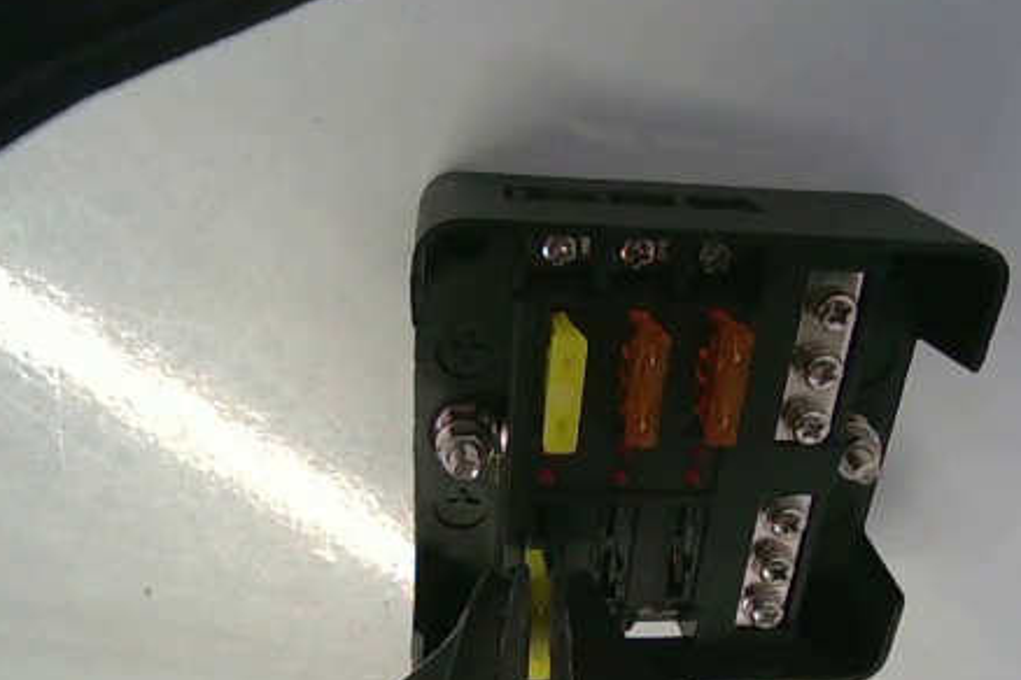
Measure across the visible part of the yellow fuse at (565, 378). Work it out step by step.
True span ≈ 2.0 cm
Edge pixels: (562, 453), (568, 318)
Span in the image = √((568 - 562)² + (453 - 318)²) = 135 px
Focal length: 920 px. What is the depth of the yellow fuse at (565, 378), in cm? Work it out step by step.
Depth = focal length · true span / span in the image = 920 · 2.0 / 135 = 13.6 cm
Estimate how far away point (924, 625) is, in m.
0.212
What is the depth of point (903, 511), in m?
0.195
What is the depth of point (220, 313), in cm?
15.8
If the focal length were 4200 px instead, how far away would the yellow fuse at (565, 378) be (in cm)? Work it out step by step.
Depth = focal length · true span / span in the image = 4200 · 2.0 / 135 = 62.2 cm
